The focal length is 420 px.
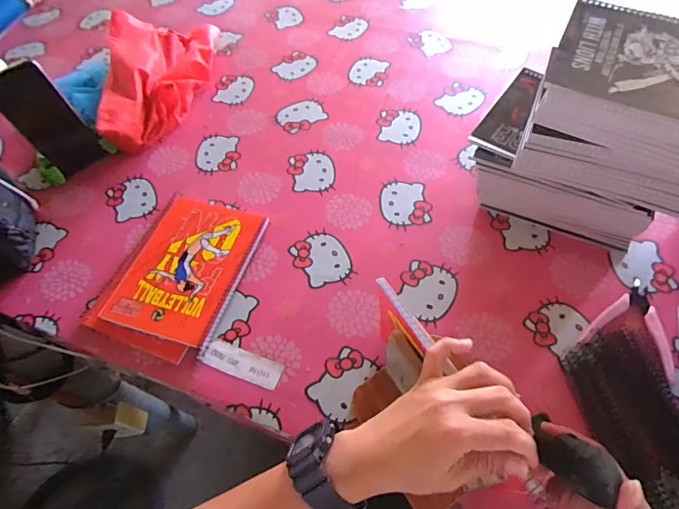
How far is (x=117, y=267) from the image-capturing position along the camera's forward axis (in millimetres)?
598

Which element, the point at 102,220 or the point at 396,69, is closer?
the point at 102,220

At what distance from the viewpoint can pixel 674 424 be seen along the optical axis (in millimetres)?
411

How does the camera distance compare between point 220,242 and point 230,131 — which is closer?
point 220,242

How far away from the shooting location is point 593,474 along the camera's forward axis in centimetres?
26.6

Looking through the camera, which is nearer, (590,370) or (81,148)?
(590,370)

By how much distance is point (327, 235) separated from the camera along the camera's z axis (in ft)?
1.935

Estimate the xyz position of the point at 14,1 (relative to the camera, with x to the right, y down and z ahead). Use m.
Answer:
(-0.723, -0.566, 0.985)

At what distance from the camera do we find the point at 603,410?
426 mm

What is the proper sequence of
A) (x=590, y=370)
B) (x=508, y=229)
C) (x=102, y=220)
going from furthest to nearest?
1. (x=102, y=220)
2. (x=508, y=229)
3. (x=590, y=370)

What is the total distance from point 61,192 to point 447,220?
1.999 ft

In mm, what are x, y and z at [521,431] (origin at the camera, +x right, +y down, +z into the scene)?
(124, 120, 273)

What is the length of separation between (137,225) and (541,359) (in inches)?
22.88

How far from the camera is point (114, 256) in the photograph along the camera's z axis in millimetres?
610

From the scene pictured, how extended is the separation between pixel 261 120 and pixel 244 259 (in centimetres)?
27.8

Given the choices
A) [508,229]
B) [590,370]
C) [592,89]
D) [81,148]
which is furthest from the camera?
[81,148]

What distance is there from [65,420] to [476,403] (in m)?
1.240

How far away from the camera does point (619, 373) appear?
1.446ft

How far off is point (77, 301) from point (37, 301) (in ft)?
0.148

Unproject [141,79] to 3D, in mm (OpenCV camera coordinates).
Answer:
(-327, -290, 715)

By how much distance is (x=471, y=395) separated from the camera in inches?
11.25

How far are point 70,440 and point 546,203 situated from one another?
1.311 meters

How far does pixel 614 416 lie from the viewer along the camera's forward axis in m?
0.421
